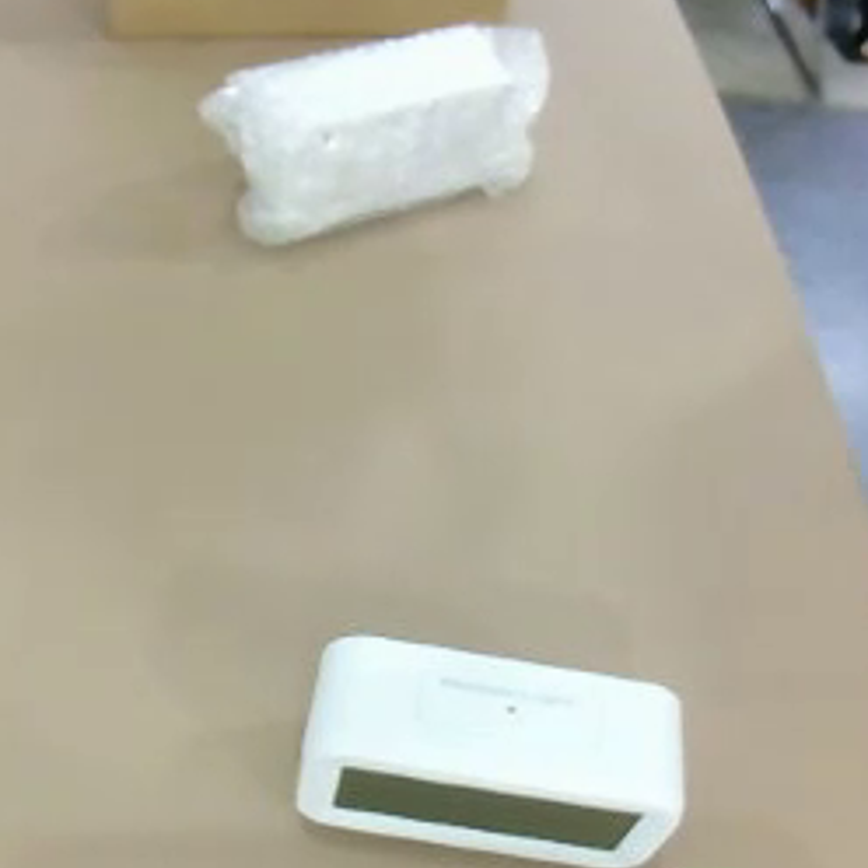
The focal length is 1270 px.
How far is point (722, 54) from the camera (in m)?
2.23
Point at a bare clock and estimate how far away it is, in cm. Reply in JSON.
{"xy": [495, 743], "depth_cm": 43.0}
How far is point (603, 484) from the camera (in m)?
0.58
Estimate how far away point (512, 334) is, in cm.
61.9
